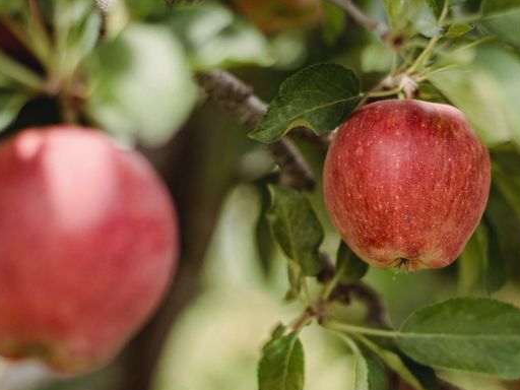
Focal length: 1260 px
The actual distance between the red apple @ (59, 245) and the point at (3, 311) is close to 1.1 in.
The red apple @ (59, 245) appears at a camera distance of 15.4 in.
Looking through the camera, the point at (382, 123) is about 12.9 in away.
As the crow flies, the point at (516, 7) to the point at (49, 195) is 6.6 in.
